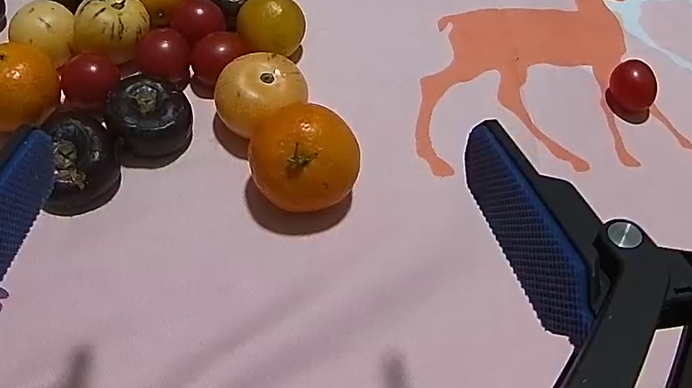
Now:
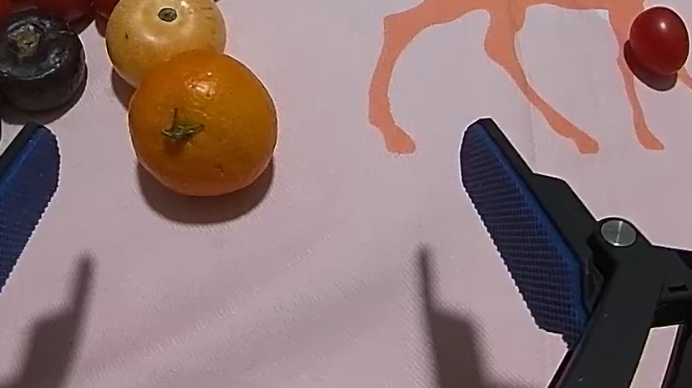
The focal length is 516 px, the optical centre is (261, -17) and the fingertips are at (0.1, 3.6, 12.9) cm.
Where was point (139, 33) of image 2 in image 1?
[247, 92]
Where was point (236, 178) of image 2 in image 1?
[335, 195]
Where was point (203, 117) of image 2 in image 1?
[316, 148]
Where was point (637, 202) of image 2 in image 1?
[629, 208]
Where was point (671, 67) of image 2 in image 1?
[643, 105]
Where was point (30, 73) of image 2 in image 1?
[154, 125]
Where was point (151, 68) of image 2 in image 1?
[261, 117]
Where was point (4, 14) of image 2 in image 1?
[116, 77]
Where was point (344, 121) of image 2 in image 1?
[398, 155]
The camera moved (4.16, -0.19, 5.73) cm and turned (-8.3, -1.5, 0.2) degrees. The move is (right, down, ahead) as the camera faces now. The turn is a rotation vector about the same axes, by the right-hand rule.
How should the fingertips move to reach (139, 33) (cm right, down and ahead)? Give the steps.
In image 1: (247, 92)
Lens distortion: small
Without the rotation = (247, 92) rotated by (8.3, 1.5, -0.2) degrees = (261, 16)
Parallax in x = 261 - 139 = 122 px
Pixels from centre = 261 - 261 = 0 px
Depth = (focal length * move right - pixels from centre * move ahead) / parallax = (516 * 4.16 - 0 * 5.73) / 122 = (2146.56 - 0) / 122 = 2146.56 / 122 = 17.6 cm
Right of the camera = (x - centre x) * depth / focal length = (139 - 261) * 17.6 / 516 = -4.2 cm
Down from the camera = (y - centre y) * depth / focal length = (33 - (-17)) * 17.6 / 516 = 1.7 cm
Offset = (right, down, depth) - fingertips = (-4.2, 1.7, 17.6) - (0.1, 3.6, 12.9) = (-4.3, -1.9, 4.7) cm
Between the fingers? no
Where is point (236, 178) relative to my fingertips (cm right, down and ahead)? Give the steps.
In image 1: (335, 195)
Lens distortion: significant, but it mostly cancels in the depth
Without the rotation = (335, 195) rotated by (8.3, 1.5, -0.2) degrees = (346, 112)
Parallax in x = 346 - 236 = 110 px
Pixels from centre = 346 - 261 = 85 px
Depth = (focal length * move right - pixels from centre * move ahead) / parallax = (516 * 4.16 - 85 * 5.73) / 110 = (2146.56 - 487.05) / 110 = 1659.51 / 110 = 15.1 cm
Right of the camera: about -0.8 cm
Down from the camera: about 6.0 cm
Offset = (right, down, depth) - fingertips = (-0.8, 6.0, 15.1) - (0.1, 3.6, 12.9) = (-0.9, 2.4, 2.2) cm
Between the fingers? no
